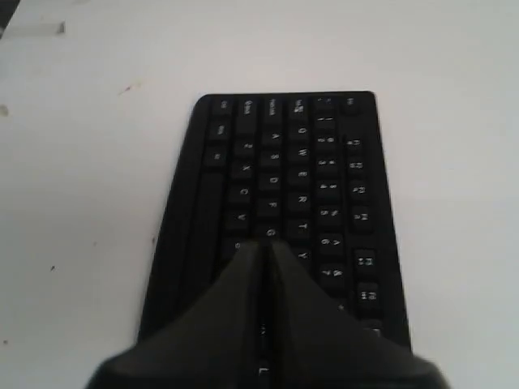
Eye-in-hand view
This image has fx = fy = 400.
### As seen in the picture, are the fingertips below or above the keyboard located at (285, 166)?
Below

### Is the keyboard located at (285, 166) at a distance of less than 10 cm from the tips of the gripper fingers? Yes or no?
No

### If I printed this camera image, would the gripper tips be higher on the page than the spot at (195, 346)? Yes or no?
Yes

